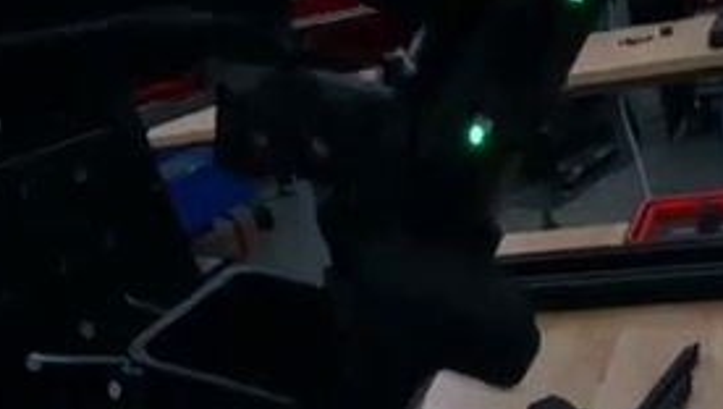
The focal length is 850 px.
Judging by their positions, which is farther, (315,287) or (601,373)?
(601,373)

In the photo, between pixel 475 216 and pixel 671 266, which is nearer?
pixel 475 216

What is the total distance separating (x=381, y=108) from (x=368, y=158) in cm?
1.8

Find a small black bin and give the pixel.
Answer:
(278, 378)

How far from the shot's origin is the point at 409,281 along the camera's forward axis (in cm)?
26.0

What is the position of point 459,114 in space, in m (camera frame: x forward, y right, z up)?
(0.298, 0.035, 0.031)

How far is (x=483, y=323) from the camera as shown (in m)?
0.26

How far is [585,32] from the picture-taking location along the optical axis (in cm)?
29.8

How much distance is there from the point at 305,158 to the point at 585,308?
13.43 inches

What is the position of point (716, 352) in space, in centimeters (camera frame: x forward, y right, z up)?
(47.2, 21.0, -8.7)

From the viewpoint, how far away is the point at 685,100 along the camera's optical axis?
9.901 ft

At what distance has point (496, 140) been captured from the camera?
301 mm

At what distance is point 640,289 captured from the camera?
0.56 m

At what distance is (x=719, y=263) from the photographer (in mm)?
555

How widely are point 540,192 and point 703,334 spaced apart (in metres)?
2.04

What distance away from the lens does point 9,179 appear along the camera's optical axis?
1.299 ft

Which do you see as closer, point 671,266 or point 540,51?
point 540,51

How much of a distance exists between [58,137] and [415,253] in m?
0.21
